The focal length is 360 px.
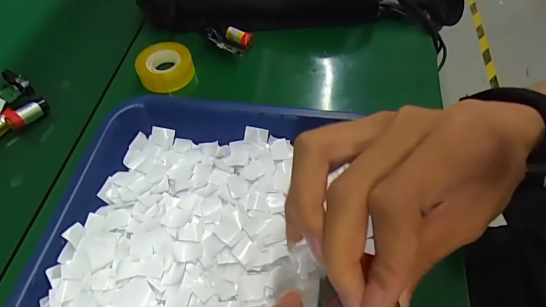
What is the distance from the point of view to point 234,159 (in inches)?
12.09

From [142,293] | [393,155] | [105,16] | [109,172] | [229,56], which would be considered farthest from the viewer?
[105,16]

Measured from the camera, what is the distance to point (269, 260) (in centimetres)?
24.3

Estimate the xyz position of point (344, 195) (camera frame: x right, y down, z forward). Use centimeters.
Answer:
(2.8, 1.6, 13.9)

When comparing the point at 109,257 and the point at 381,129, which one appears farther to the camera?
the point at 109,257

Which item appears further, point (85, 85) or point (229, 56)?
point (85, 85)

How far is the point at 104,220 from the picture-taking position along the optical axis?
0.267 metres

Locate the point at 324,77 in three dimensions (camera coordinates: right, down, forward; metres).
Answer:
(0.055, -0.080, 0.380)

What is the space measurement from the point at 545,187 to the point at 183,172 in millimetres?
256

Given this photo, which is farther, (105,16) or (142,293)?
(105,16)

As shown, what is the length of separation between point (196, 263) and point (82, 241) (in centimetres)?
8.9

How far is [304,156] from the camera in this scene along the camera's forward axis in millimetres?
156

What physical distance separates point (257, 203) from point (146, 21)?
29.0 cm

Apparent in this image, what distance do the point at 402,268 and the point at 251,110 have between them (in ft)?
0.680

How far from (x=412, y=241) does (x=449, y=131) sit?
4.6 centimetres

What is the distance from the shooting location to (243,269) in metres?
0.240

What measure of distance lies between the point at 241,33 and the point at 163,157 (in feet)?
0.567

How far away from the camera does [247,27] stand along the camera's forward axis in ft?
1.405

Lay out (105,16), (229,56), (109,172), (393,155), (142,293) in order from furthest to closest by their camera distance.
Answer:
(105,16)
(229,56)
(109,172)
(142,293)
(393,155)

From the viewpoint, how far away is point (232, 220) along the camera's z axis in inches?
10.29

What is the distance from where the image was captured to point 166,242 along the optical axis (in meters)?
0.248

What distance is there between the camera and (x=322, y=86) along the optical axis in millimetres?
377

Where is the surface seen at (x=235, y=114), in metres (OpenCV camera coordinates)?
(-0.033, -0.034, 0.315)
